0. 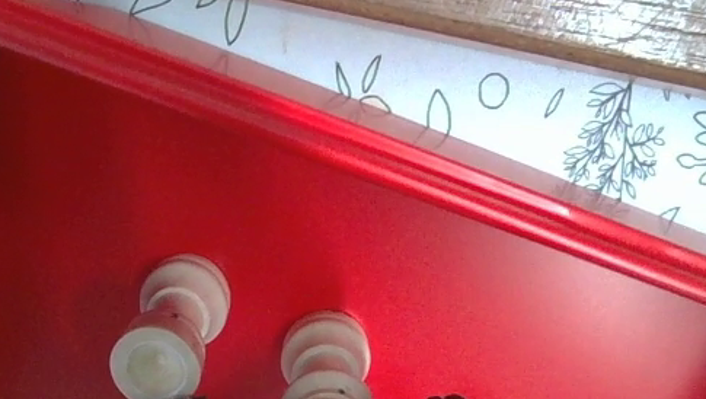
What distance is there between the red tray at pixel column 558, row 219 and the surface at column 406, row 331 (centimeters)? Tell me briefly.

About 6 centimetres apart.

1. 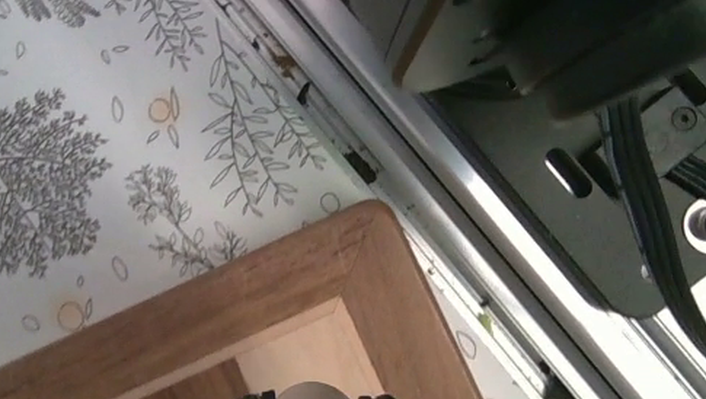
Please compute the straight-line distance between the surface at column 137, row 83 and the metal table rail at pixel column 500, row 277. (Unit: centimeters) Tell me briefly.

They're about 13 centimetres apart.

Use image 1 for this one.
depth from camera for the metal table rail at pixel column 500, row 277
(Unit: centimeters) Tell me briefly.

It's roughly 21 centimetres from the lens.

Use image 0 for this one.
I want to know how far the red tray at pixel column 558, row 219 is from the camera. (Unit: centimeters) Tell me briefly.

Approximately 7 centimetres.

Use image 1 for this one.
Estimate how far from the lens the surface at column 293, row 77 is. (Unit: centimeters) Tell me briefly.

Estimated at 22 centimetres.

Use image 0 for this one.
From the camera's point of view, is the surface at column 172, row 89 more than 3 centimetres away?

Yes

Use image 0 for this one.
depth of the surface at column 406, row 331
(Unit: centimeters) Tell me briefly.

12 centimetres.

